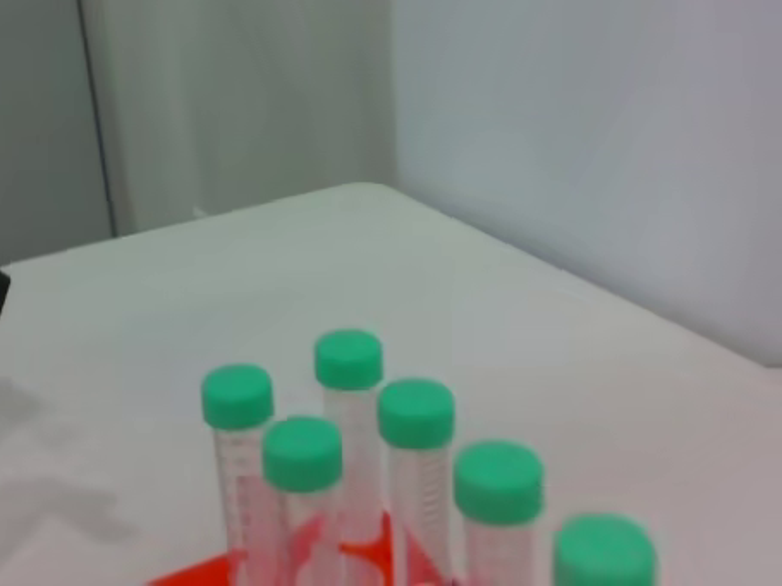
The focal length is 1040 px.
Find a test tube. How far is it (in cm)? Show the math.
Pixel: (497, 475)
Endpoints: (463, 513), (538, 513)
Apparent size = 538 - 463 = 75 px
Real size: about 1.7 cm
Depth = focal length * real size / apparent size = 1040 * 1.7 / 75 = 23.6 cm
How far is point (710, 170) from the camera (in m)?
0.557
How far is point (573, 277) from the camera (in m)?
0.647
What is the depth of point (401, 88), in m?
0.827
